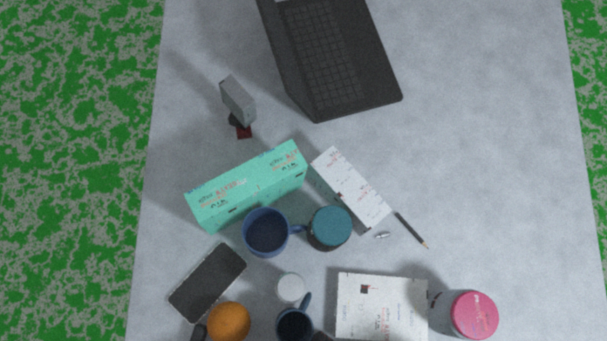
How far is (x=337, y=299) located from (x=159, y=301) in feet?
1.144

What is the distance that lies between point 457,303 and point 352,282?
0.195 metres

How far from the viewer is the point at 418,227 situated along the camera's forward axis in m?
0.885

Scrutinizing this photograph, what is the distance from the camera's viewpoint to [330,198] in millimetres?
854

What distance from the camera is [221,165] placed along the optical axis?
89.2 centimetres

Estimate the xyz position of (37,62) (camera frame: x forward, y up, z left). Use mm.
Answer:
(1790, 462, 1134)

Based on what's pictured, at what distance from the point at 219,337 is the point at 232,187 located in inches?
10.62

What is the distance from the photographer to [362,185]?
31.73 inches

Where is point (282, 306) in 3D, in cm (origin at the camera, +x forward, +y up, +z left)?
(81.9, -27.0, 4.2)

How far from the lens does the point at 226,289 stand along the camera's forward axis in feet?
2.664

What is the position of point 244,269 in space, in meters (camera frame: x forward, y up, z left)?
(0.826, -0.197, 0.118)

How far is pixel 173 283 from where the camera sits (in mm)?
816

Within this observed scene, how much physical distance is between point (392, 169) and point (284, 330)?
0.407 metres

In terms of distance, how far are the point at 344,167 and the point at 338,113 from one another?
0.170 m

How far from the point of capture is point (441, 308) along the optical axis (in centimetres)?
74.2

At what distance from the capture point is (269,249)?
845 millimetres

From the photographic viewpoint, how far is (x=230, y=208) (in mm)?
727
